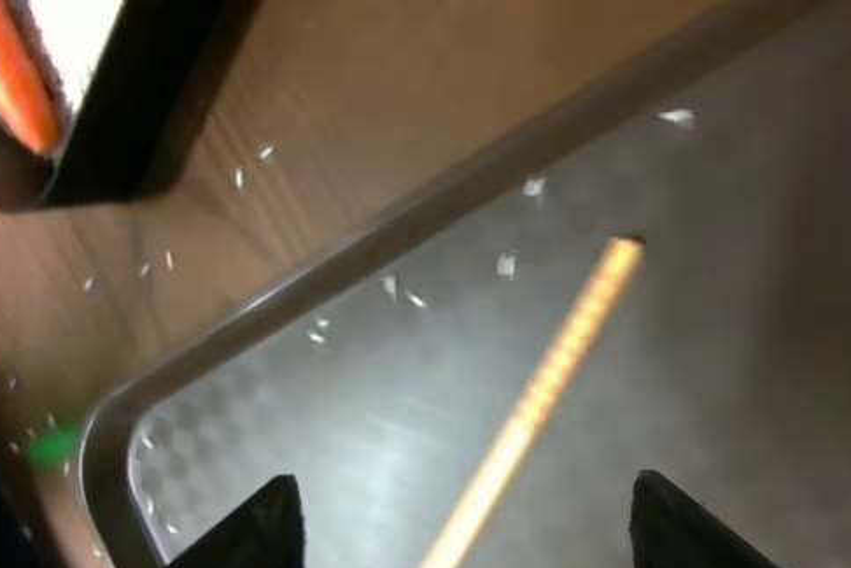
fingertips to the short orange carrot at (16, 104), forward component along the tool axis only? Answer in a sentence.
Ignoring sideways offset, the short orange carrot at (16, 104) is ahead of the fingertips along the tool axis by 0.182 meters.

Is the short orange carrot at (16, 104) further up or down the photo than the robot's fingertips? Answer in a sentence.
The short orange carrot at (16, 104) is further up in the photo.

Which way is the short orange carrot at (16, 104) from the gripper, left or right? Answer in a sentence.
Horizontally, the short orange carrot at (16, 104) is offset from the gripper to the left.

